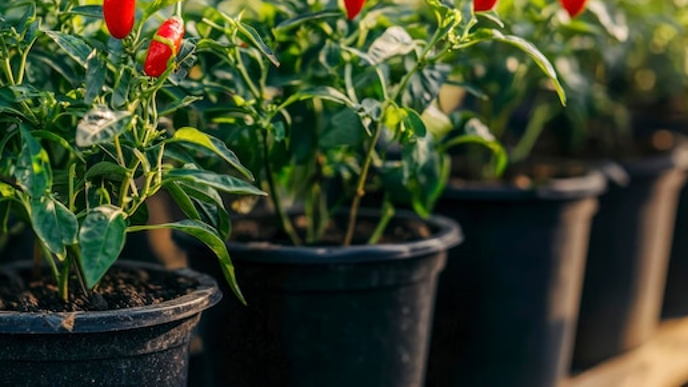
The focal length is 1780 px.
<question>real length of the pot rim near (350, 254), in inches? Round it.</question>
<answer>Somewhere around 7 inches.</answer>
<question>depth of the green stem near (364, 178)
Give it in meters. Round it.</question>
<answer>The camera is 1.21 meters from the green stem near (364, 178).</answer>
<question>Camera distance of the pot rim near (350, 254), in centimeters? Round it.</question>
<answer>Maybe 117 centimeters.</answer>
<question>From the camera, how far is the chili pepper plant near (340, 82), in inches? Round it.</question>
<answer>46 inches.</answer>
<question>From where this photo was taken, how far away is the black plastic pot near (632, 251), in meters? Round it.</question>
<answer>It's roughly 1.56 meters from the lens.</answer>
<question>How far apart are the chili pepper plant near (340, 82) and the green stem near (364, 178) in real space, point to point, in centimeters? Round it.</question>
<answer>Somewhere around 8 centimeters.</answer>
